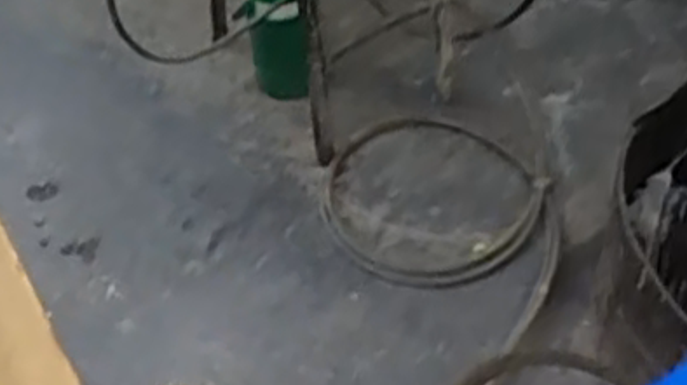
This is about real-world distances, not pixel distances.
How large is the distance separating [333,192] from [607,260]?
1.511ft

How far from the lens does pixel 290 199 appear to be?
5.817 feet

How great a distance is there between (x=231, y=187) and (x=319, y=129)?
0.168 metres

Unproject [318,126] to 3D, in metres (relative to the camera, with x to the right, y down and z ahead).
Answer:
(-0.040, -0.106, 1.795)

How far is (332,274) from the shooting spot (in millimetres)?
1721

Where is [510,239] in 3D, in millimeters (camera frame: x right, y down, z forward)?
(251, 71, 1717)

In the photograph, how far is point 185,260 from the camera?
1.665m

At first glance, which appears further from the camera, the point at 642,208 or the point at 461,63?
the point at 461,63

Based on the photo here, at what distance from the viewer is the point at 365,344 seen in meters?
1.655

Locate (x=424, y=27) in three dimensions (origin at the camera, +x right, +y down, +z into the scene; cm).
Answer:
(12.4, -25.4, 172.5)

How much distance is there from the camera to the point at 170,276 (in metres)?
1.659

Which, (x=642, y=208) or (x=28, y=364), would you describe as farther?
(x=642, y=208)

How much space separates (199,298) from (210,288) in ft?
0.072

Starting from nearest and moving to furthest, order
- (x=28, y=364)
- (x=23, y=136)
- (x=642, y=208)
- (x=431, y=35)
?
(x=28, y=364)
(x=642, y=208)
(x=431, y=35)
(x=23, y=136)

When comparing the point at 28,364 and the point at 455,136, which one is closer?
the point at 28,364

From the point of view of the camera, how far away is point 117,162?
1.889 meters

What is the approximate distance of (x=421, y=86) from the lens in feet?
6.145

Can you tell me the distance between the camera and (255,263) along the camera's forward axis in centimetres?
177.0

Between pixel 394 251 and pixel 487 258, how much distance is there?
142 mm

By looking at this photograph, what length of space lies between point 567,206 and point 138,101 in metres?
0.698

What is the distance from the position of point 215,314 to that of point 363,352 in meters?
0.225

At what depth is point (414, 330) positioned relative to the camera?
1.654 m

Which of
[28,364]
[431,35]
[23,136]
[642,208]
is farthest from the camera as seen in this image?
[23,136]
